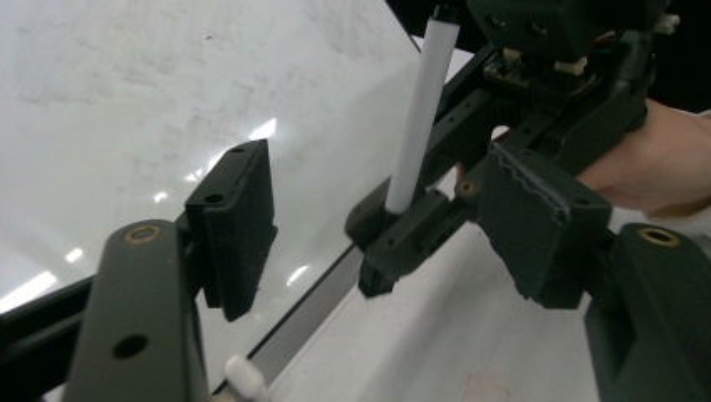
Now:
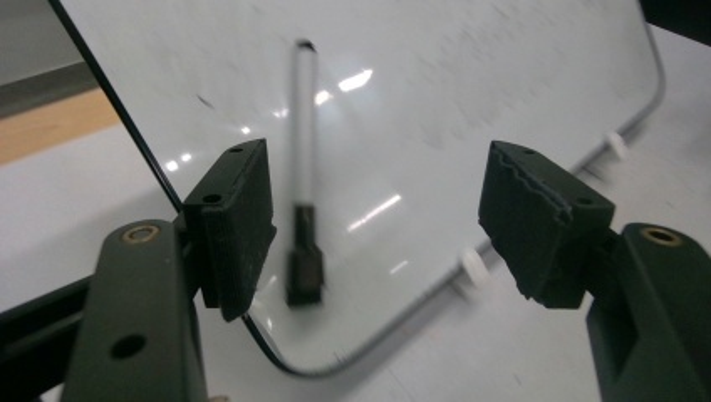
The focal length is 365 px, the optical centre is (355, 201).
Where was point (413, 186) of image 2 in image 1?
hidden
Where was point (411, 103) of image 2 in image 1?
[127, 212]
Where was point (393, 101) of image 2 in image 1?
[98, 216]
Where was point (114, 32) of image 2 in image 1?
out of view
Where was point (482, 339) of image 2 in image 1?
out of view
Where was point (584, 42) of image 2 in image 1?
[359, 95]
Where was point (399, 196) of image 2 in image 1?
hidden
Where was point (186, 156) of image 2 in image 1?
out of view
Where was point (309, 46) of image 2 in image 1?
out of view
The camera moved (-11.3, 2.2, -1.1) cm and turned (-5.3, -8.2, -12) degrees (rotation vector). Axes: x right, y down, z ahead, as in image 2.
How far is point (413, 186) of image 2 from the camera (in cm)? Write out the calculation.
Same point in image 1: hidden, so can't triangulate
Depth by eye ≈ 19.9 cm
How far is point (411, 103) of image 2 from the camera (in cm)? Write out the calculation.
Same point in image 1: (127, 212)
Lens distortion: small
With the camera's turn undone = (127, 212) rotated by (5.3, 8.2, 12) degrees = (198, 139)
Disparity in x = 198 − 411 = -213 px
Pixels from centre = 198 − 355 = -157 px
Depth = (focal length × move right − pixels from centre × move ahead) ÷ disparity = (365 × (-11.3) − (-157) × (-1.1)) ÷ (-213) = (-4124.5 − 172.7) ÷ (-213) = -4297.2 ÷ (-213) = 20.2 cm
